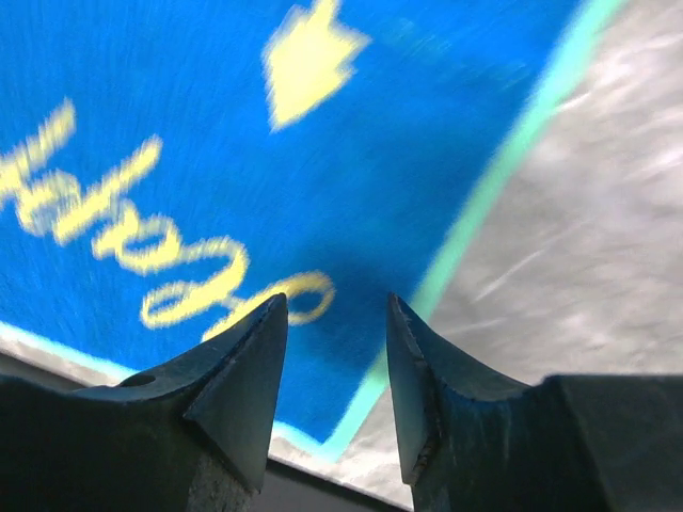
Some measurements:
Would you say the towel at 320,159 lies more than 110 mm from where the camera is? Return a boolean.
True
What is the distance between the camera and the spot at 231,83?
Approx. 127 mm.
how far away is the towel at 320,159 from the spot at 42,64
Approx. 89 mm.
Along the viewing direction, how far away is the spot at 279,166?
Approx. 138 mm.
